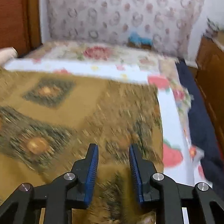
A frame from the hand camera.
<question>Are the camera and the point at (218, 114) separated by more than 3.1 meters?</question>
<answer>No</answer>
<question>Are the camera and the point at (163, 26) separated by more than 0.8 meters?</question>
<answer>Yes</answer>
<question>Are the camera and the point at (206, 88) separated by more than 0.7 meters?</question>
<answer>Yes</answer>
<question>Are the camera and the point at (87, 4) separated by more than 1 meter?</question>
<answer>Yes</answer>
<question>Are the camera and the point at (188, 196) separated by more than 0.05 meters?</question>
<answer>Yes</answer>
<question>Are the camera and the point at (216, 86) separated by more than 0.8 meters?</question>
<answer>Yes</answer>
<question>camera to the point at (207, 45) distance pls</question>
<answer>~1.56 meters</answer>
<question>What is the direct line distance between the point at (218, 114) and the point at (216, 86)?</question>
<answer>~0.33 meters</answer>
